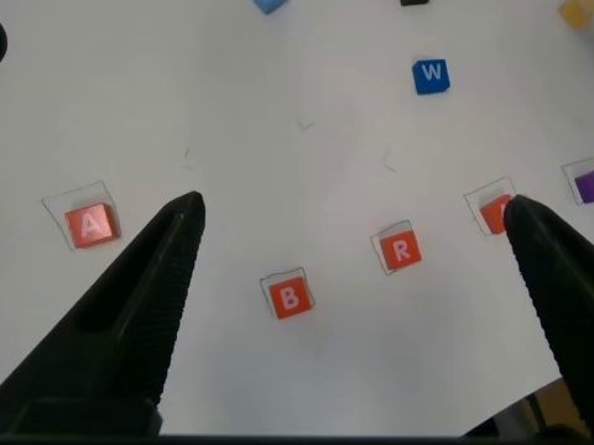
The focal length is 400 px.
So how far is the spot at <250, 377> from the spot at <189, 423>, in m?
approx 0.060 meters

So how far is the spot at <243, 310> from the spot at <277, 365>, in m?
approx 0.056 meters

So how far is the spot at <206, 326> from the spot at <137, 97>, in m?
approx 0.208 meters

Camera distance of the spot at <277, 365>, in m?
Looks like 0.348 meters.

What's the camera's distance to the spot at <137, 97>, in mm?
It's 356 millimeters away.

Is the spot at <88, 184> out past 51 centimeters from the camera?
No

